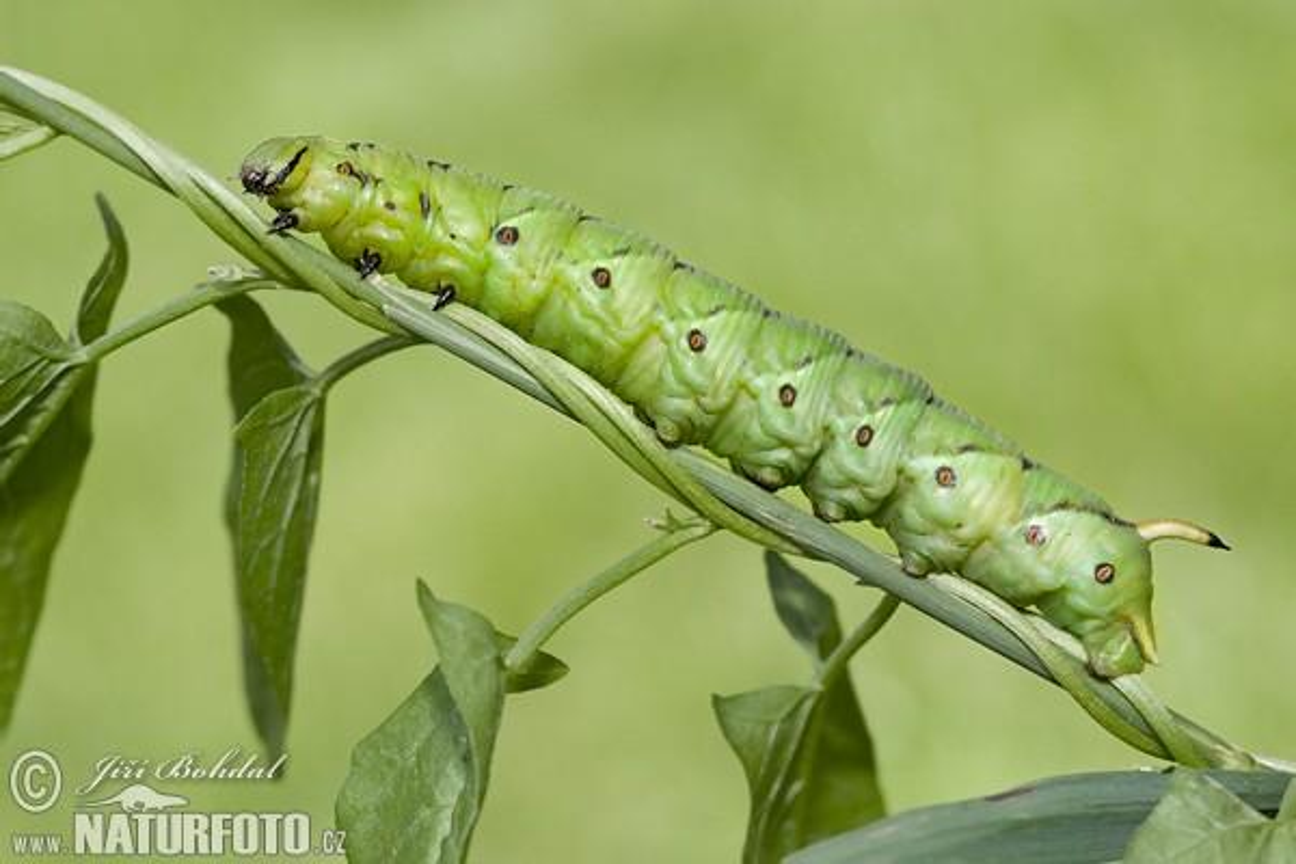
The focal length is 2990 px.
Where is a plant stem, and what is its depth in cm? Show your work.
Location: (601, 588)
Edge pixels: (504, 657), (700, 521)
Size in pixels = √((700 − 504)² + (657 − 521)²) = 239 px
Actual size ≈ 1.9 cm
Depth = focal length × actual size / size in pixels = 2990 × 1.9 / 239 = 23.8 cm
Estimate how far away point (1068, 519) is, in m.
0.263
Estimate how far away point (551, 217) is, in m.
0.268
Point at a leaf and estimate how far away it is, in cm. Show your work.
Location: (271, 504)
Edge pixels: (253, 301), (275, 750)
Size in pixels = √((275 − 253)² + (750 − 301)²) = 450 px
Actual size ≈ 4.0 cm
Depth = focal length × actual size / size in pixels = 2990 × 4.0 / 450 = 26.6 cm
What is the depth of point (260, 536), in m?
0.263
